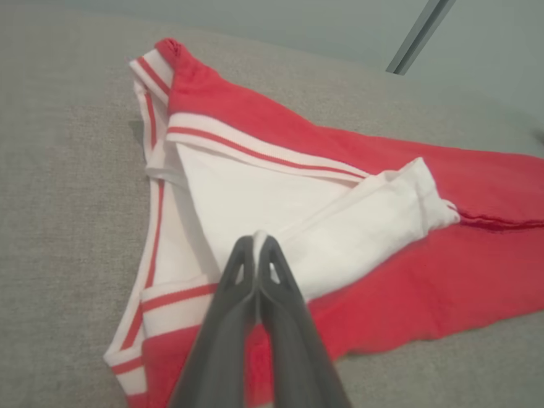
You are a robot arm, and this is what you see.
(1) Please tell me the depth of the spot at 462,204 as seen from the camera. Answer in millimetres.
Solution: 218mm
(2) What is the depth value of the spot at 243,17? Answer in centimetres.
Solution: 57.7cm
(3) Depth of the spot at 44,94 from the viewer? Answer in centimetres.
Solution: 18.2cm
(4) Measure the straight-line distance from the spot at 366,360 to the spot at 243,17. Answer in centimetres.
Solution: 61.5cm
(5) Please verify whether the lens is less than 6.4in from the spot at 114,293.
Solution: yep
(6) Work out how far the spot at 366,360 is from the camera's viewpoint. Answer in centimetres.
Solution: 14.3cm
